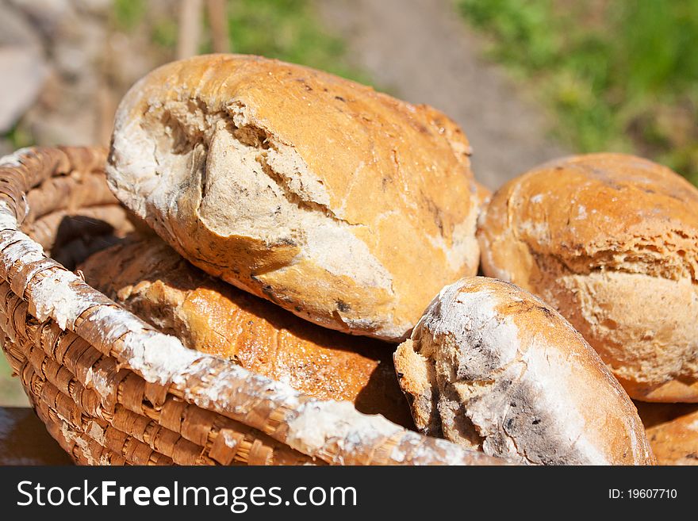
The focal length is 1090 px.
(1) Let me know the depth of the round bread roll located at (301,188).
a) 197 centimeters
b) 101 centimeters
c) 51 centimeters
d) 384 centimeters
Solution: c
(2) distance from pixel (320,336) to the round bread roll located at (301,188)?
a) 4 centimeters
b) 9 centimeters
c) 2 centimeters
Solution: b
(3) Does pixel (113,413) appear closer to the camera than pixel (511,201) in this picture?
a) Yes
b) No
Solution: a
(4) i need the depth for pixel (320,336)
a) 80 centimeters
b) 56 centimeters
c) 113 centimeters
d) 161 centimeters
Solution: b
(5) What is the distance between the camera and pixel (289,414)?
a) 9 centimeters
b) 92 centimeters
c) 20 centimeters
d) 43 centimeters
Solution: d
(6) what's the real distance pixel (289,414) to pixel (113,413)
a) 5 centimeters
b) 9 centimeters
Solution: b
